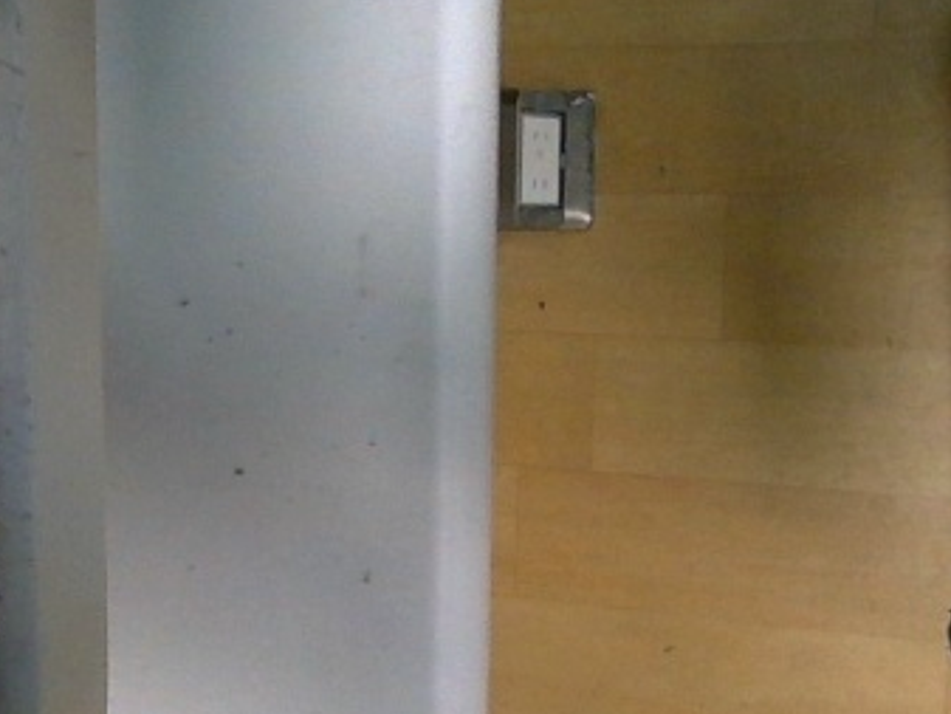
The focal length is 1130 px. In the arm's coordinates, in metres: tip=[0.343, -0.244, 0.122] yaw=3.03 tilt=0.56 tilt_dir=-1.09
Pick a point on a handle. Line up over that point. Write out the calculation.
Handle: at (23, 261)
Going straight down, the gripper lands at: (718, 354)
Gap right in the picture ≈ -0.028 m
Gap up in the picture ≈ 0.028 m
Picture right, in the arm's axes = (cos(yaw), sin(yaw)) = (cos(3.03), sin(3.03)) = (-0.994, 0.111)
Picture up, in the arm's axes = (-sin(yaw), cos(yaw)) = (-0.111, -0.994)
Move = gap right · picture right + gap up · picture up = -0.028 · (-0.994, 0.111) + 0.028 · (-0.111, -0.994) = (0.025, -0.031) m
Goal = tip + move = (0.343, -0.244) + (0.025, -0.031) = (0.368, -0.275) m
Distance to move = √(0.025² + (-0.031)²) = 0.040 m
Lined up before moving (within 0.02 m)? 0.040 ≥ 0.02, so no
